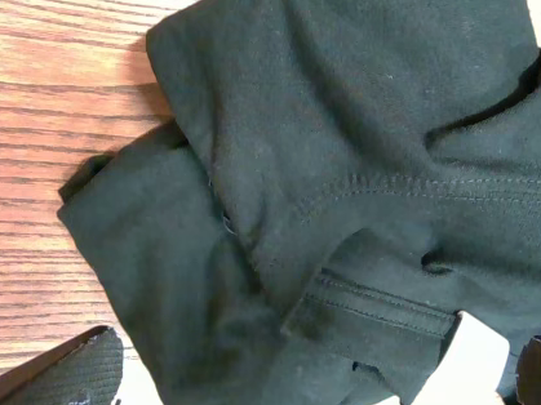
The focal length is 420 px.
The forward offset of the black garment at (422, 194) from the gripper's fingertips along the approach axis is 58 millimeters.
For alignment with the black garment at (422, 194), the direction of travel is right.
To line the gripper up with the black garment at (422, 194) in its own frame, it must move 12 millimeters up.
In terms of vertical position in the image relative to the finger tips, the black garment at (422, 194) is further up.
